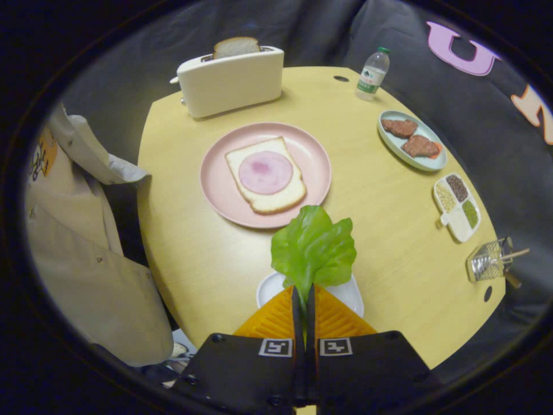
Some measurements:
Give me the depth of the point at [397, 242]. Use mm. approx. 274 millimetres
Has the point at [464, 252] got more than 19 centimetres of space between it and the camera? yes
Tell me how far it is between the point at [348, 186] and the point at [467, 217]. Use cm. approx. 30.9 centimetres
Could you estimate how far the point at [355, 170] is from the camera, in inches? approx. 13.1 inches
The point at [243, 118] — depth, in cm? approx. 38.5 centimetres
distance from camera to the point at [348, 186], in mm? approx. 319 millimetres
